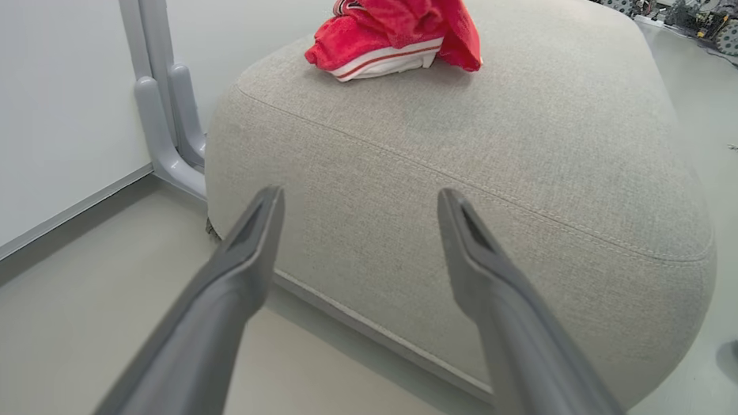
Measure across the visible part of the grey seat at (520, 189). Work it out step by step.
Physical size ~ 51.1 cm
Edges: (274, 52), (712, 297)
Size in the image = sqrt((712 - 274)**2 + (297 - 52)**2) = 502 px
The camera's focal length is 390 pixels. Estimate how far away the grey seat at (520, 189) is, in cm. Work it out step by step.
Distance = focal length * physical size / size in the image = 390 * 51.1 / 502 = 39.7 cm
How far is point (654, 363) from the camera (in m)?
0.327
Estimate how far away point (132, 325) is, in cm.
53.4
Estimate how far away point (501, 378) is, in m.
0.067
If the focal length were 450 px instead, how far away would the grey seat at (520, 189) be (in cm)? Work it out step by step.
Distance = focal length * physical size / size in the image = 450 * 51.1 / 502 = 45.8 cm
